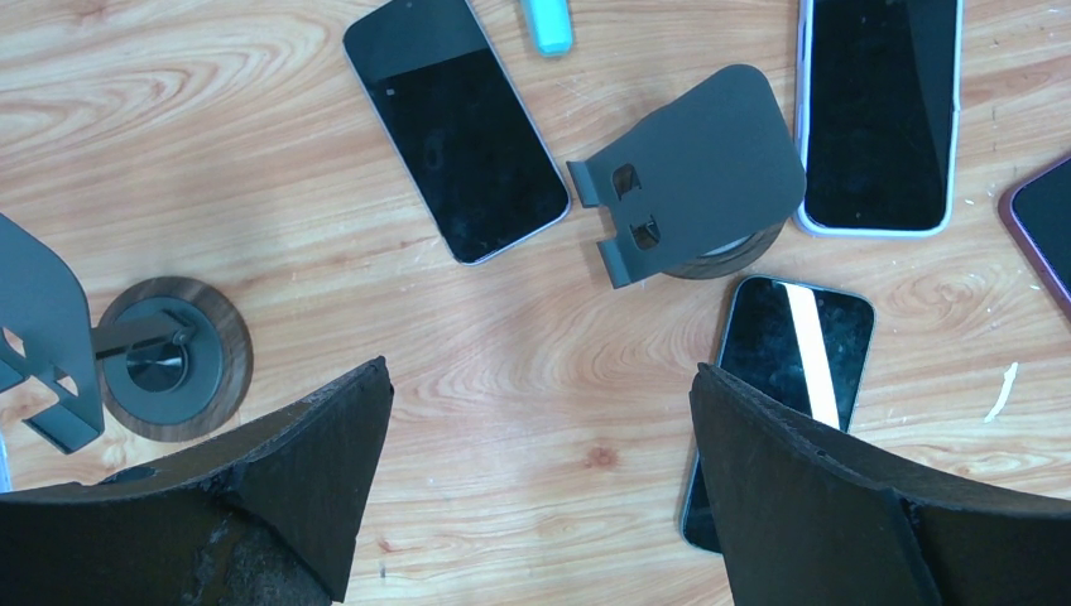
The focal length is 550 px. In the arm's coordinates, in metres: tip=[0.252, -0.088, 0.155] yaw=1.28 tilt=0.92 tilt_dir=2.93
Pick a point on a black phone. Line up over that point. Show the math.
Black phone: pixel (456, 126)
Where the gripper would land: (566, 349)
Offset right in the picture ≈ -0.059 m
Offset up in the picture ≈ 0.117 m
Picture right, in the arm's axes = (cos(yaw), sin(yaw)) = (cos(1.28), sin(1.28)) = (0.287, 0.958)
Picture up, in the arm's axes = (-sin(yaw), cos(yaw)) = (-0.958, 0.287)
Move = offset right · picture right + offset up · picture up = -0.059 · (0.287, 0.958) + 0.117 · (-0.958, 0.287) = (-0.129, -0.023) m
Target = tip + move = (0.252, -0.088) + (-0.129, -0.023) = (0.123, -0.111) m
Length of the move = √((-0.129)² + (-0.023)²) = 0.131 m
Lined up before moving (within 0.02 m)? 0.131 ≥ 0.02, so no
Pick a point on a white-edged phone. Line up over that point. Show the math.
White-edged phone: pixel (880, 114)
Where the gripper would land: (566, 349)
Offset right in the picture ≈ 0.156 m
Offset up in the picture ≈ 0.120 m
Picture right, in the arm's axes = (cos(yaw), sin(yaw)) = (cos(1.28), sin(1.28)) = (0.287, 0.958)
Picture up, in the arm's axes = (-sin(yaw), cos(yaw)) = (-0.958, 0.287)
Move = offset right · picture right + offset up · picture up = 0.156 · (0.287, 0.958) + 0.120 · (-0.958, 0.287) = (-0.070, 0.184) m
Target = tip + move = (0.252, -0.088) + (-0.070, 0.184) = (0.182, 0.096) m
Length of the move = √((-0.070)² + 0.184²) = 0.197 m
Lined up before moving (within 0.02 m)? 0.197 ≥ 0.02, so no
